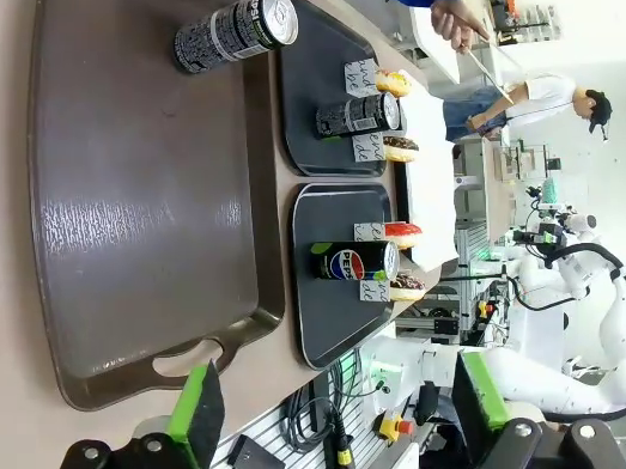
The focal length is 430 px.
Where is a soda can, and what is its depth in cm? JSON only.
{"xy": [366, 115], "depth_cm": 55.6}
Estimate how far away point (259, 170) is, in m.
0.48
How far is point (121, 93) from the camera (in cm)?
33.7
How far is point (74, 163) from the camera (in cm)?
29.9
